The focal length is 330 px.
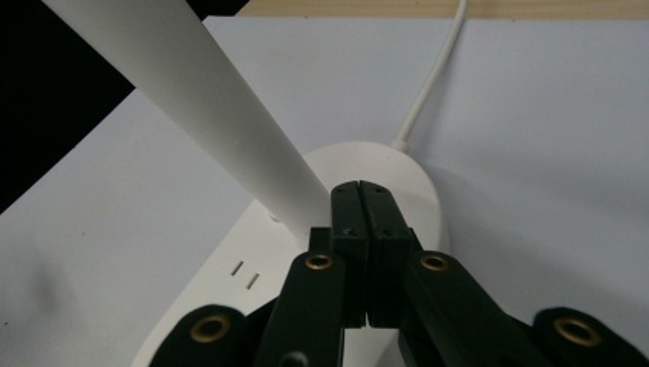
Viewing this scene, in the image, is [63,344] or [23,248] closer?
[63,344]

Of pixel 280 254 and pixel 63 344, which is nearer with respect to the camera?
pixel 280 254

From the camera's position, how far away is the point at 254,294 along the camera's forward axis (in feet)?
0.48

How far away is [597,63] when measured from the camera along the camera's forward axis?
17.4 cm

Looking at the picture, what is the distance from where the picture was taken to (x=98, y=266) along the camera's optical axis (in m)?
0.26

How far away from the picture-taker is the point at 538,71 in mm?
187

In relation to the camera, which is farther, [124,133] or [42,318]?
[124,133]

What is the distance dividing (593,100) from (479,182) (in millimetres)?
69

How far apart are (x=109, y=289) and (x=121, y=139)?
0.637ft

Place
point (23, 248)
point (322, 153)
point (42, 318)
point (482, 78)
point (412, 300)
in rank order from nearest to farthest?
point (412, 300) → point (322, 153) → point (482, 78) → point (42, 318) → point (23, 248)

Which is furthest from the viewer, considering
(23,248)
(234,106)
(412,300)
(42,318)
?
(23,248)

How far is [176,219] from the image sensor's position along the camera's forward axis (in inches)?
9.74

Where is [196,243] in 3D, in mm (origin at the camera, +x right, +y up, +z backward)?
(-86, -41, -224)

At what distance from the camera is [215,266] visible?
16.4 centimetres

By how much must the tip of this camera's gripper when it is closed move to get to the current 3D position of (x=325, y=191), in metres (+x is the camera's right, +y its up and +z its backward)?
(-0.008, 0.004, -0.002)

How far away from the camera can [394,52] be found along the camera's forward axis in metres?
0.25

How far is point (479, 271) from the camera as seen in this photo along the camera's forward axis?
0.465ft

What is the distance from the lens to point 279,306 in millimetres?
57

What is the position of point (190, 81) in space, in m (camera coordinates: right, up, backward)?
(-0.032, 0.024, -0.079)

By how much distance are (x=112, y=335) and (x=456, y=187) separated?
227 millimetres

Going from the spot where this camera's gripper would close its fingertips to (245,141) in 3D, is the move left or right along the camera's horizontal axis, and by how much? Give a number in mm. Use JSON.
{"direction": "left", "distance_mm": 31}

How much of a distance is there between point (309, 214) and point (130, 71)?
62mm

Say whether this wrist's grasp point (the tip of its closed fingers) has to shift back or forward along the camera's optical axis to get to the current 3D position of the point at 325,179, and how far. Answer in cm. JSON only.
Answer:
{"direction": "forward", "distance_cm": 5.4}

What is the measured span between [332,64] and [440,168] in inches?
5.58

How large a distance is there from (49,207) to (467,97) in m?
0.41

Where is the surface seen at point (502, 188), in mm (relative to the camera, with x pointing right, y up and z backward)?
(85, -3, -158)

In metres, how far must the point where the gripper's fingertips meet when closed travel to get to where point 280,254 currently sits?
0.05
